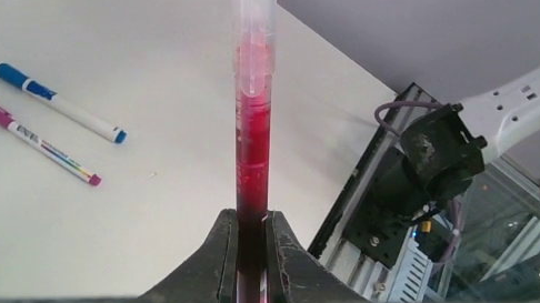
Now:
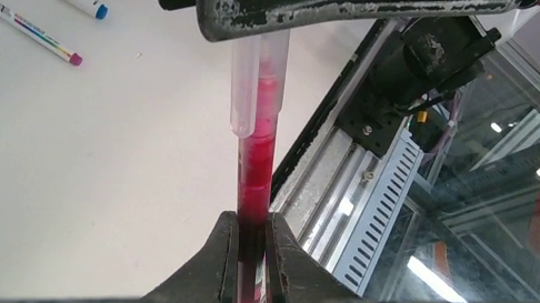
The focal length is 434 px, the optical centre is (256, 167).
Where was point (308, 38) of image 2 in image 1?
[311, 154]
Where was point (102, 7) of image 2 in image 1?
[122, 132]
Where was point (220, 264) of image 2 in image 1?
on the gripper
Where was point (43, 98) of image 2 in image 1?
[62, 217]
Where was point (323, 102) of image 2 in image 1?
[329, 216]
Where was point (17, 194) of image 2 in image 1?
out of view
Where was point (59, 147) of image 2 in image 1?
[73, 265]
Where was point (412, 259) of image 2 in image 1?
out of view
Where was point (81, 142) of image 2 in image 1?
[95, 260]
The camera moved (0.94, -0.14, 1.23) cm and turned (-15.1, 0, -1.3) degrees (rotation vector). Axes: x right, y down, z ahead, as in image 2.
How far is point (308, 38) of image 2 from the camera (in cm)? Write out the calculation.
Same point in image 1: (311, 154)
Lens distortion: small
With the camera's turn undone = (311, 154) rotated by (15.1, 0, 1.3) degrees = (315, 37)
Shift in x = 315 − 308 = 7 px, too small to triangulate
Estimated depth ≈ 52.8 cm
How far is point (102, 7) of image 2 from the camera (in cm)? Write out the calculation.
Same point in image 1: (122, 132)
Lens distortion: small
With the camera's turn undone = (122, 132) rotated by (15.1, 0, 1.3) degrees = (116, 8)
Shift in x = 116 − 102 = 14 px
Pixels from centre = 116 − 256 = -140 px
Depth = (focal length × move right − pixels from centre × move ahead) / shift = (434 × 0.94 − (-140) × 1.23) / 14 = (407.96 − (-172.2)) / 14 = 580.16 / 14 = 41.4 cm
